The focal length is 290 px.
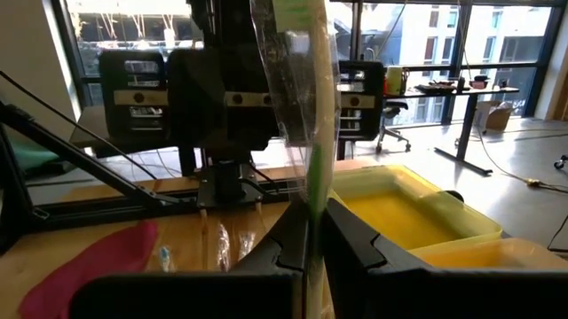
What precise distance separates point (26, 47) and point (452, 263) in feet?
10.764

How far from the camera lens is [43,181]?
102.47 inches

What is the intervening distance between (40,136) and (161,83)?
41.3 centimetres

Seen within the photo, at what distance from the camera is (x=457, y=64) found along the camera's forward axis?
4018mm

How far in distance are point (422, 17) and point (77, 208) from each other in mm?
4207

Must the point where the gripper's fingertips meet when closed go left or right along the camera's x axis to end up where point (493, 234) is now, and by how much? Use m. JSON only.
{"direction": "right", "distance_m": 0.262}

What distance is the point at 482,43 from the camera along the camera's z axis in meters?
4.074

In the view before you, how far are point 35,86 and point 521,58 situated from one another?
6.118 meters

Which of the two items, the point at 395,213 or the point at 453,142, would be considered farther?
the point at 453,142

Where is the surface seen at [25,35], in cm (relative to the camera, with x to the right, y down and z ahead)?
(-216.2, -100.6, 232.7)

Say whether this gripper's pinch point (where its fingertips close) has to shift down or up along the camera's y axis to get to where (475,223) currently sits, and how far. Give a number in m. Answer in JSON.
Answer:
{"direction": "down", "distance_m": 0.080}

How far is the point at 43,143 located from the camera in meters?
0.452

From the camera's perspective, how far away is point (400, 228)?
1.667ft

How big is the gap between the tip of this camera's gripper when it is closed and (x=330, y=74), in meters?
0.049

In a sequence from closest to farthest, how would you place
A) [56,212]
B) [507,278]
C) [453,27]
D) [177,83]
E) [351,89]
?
[507,278], [177,83], [351,89], [56,212], [453,27]

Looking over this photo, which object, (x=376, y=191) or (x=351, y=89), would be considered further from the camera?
(x=376, y=191)

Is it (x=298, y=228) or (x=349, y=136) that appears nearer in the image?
(x=298, y=228)

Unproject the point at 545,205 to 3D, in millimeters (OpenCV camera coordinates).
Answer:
(1981, 358, 2212)

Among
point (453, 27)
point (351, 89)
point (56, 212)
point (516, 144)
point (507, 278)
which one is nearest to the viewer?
point (507, 278)

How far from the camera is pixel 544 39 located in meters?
4.356

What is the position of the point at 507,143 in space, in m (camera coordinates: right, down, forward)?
(2.728, -0.202, 3.582)

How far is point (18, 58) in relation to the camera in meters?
2.362

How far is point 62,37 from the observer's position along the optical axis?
265.0 centimetres

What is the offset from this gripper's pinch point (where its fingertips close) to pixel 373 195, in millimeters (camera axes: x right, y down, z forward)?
(169, 60, 514)

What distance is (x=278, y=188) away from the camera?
61.3 centimetres

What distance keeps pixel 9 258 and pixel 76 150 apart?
0.189 m

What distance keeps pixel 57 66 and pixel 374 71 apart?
124.10 inches
